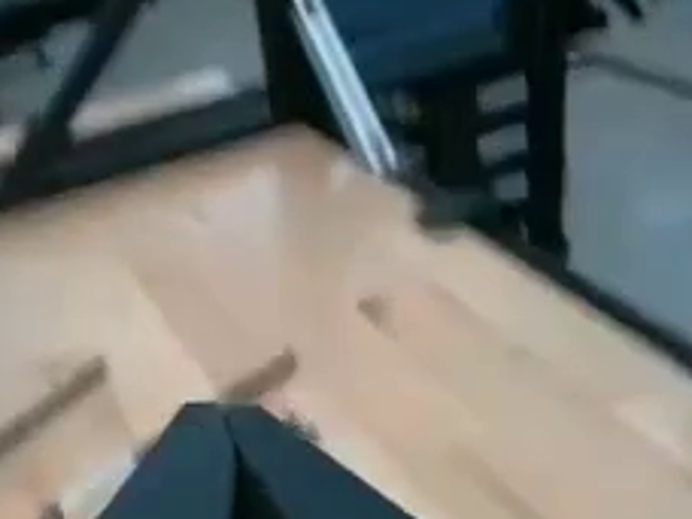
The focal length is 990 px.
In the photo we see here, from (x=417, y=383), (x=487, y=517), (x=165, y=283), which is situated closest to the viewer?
(x=487, y=517)

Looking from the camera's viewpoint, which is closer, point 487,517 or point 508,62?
point 487,517

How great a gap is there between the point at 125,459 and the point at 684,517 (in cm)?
22.7

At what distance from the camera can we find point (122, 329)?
21.34 inches

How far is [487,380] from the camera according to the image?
0.480 m

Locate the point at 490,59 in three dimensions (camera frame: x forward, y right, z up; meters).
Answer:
(0.827, 0.108, 0.159)

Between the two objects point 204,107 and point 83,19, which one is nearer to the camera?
point 204,107

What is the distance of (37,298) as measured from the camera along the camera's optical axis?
0.581m

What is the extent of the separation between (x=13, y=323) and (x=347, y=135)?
277mm

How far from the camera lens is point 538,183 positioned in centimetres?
89.5

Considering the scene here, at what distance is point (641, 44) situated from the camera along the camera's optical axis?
3189 millimetres

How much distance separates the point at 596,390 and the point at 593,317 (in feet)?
0.188

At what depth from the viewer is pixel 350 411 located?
46.7 cm

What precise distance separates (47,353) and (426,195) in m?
0.264

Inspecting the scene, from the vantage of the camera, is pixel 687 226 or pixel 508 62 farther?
pixel 687 226

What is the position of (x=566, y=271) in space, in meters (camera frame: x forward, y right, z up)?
(0.558, 0.111, -0.007)

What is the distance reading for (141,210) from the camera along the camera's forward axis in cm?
67.7

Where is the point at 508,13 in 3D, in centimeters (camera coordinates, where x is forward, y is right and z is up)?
(86.3, 12.7, 20.3)

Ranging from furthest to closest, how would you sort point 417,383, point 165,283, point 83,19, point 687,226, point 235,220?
point 687,226 → point 83,19 → point 235,220 → point 165,283 → point 417,383

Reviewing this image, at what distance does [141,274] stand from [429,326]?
0.183 m

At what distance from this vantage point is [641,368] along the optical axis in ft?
1.583

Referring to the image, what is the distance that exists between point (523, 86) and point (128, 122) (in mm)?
322

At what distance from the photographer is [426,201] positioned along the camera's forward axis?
2.114 feet
